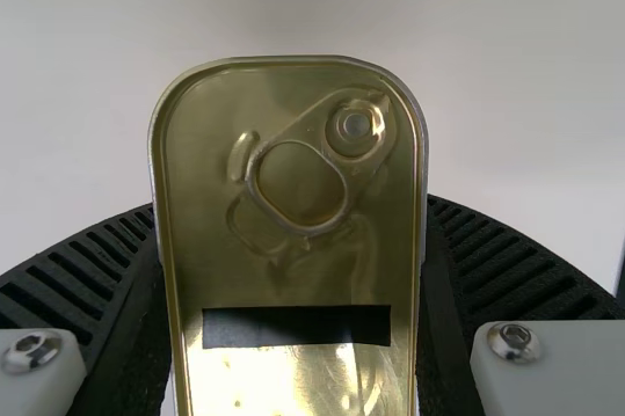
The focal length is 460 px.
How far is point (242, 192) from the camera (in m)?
0.089
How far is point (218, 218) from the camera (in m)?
0.090
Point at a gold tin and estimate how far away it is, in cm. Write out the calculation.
Position in the image: (288, 160)
Edges: (161, 256), (421, 256)
Size in pixels = 421 - 161 = 260 px
Actual size: about 5.1 cm
Distance from the camera = focal length * actual size / size in pixels = 460 * 5.1 / 260 = 9.0 cm
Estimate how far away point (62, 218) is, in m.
0.267
